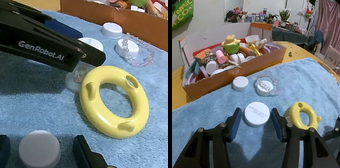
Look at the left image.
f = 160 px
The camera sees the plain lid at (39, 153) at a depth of 3.9 inches.
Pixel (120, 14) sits 8.9 inches from the camera.
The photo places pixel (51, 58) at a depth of 4.2 inches.
